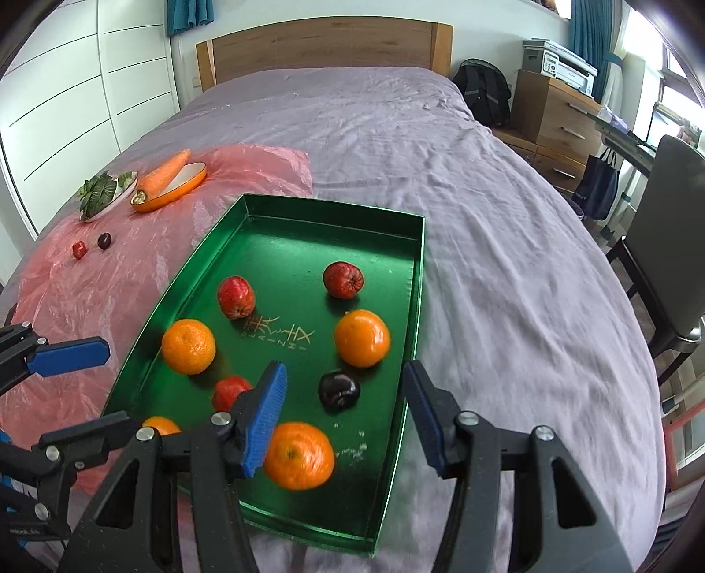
Question: What depth would a depth sensor at the camera report for the spot at pixel <429, 173>?
a: 39.6 cm
b: 23.7 cm
Answer: a

Question: depth of the spot at pixel <402, 429>
a: 7.2 cm
b: 14.5 cm
Answer: b

Question: Taking 50 cm as the threshold, is the spot at pixel <542, 157> beyond it from the camera?
a: No
b: Yes
Answer: b

Question: How far back from the lens is the spot at pixel <378, 505>?
a: 20.8 cm
b: 7.8 cm
c: 4.7 cm
d: 12.7 cm
Answer: d

Question: If I'm looking through this camera, how far away is the spot at pixel <453, 185>?
a: 37.6 cm
b: 20.5 cm
Answer: a

Question: the depth at the spot at pixel <506, 381>?
a: 10.9 cm
b: 17.6 cm
Answer: b

Question: What is the distance between the camera and the spot at pixel <303, 274>?
a: 56.9 cm
b: 26.3 cm
Answer: b

